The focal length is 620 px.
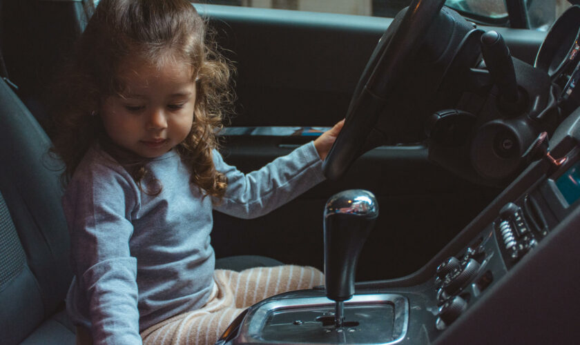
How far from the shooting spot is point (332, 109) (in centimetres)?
160

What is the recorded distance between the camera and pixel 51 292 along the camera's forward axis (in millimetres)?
1116

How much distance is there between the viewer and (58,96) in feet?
3.73

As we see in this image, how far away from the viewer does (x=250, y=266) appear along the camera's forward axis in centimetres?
136

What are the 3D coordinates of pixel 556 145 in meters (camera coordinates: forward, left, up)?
(0.75, -0.32, 0.03)

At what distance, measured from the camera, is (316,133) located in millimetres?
1599

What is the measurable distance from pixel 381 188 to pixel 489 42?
79 cm

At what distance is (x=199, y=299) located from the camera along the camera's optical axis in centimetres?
115

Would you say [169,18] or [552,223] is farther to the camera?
[169,18]

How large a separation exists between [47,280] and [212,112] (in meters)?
0.45

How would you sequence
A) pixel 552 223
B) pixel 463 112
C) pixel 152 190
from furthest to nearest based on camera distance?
pixel 152 190 → pixel 463 112 → pixel 552 223

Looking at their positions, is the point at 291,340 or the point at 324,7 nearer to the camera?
the point at 291,340

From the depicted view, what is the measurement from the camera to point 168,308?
1.10 metres

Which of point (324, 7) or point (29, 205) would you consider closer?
point (29, 205)

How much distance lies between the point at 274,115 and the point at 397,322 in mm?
907

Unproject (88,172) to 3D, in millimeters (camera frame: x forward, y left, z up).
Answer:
(1027, 332, 1)

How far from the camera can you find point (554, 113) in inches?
34.2

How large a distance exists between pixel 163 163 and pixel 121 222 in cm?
18

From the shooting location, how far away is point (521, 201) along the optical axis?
2.63 feet

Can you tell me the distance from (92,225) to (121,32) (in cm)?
31

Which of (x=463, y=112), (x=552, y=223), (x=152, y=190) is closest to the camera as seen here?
(x=552, y=223)

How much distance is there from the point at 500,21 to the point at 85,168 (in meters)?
1.19

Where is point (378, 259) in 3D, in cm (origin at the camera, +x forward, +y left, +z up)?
(158, -22, -22)
